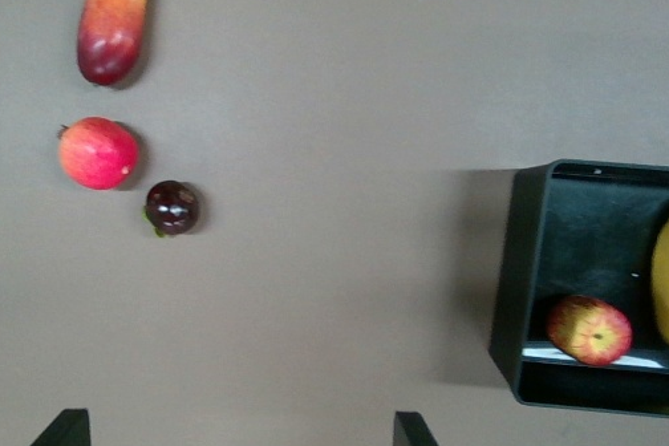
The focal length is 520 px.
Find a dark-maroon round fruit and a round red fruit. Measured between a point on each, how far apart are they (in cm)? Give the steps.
Dark-maroon round fruit: at (171, 207), depth ≈ 55.2 cm
Round red fruit: at (98, 154), depth ≈ 53.6 cm
Gap across the image ≈ 9.2 cm
Depth gap = 55.2 − 53.6 = 1.6 cm
Total distance = √(gap across the image² + depth gap²) = √(9.2² + 1.6²) = 9.3 cm
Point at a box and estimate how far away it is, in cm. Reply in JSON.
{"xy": [515, 278], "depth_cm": 53.4}
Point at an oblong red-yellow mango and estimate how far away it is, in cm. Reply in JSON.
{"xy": [112, 25], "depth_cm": 52.5}
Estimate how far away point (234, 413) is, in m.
0.635
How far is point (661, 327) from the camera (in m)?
0.568
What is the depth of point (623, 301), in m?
0.587
